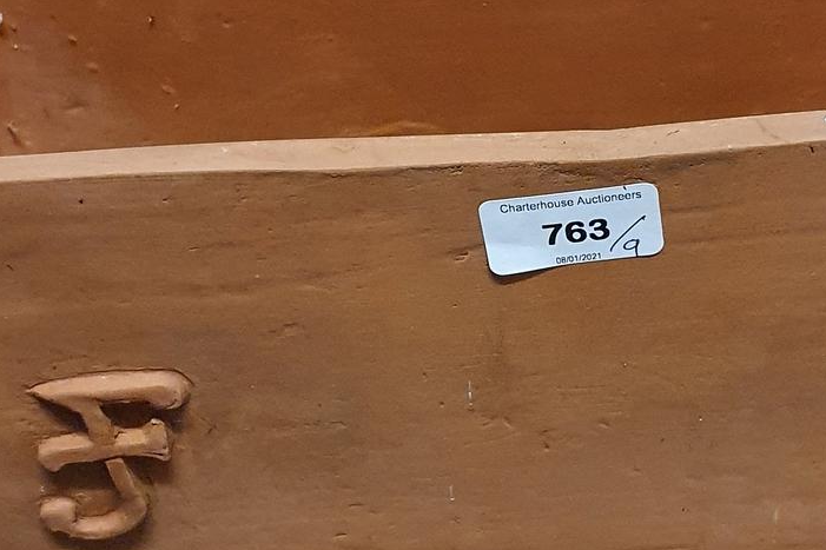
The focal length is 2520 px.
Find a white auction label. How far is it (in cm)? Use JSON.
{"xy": [572, 227], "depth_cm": 63.1}
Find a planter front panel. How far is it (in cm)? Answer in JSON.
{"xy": [553, 375], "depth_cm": 66.5}
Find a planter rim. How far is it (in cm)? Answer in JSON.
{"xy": [539, 148], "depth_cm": 62.1}
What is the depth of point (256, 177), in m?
0.620
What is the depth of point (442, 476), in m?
0.689
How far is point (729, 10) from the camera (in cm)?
77.3
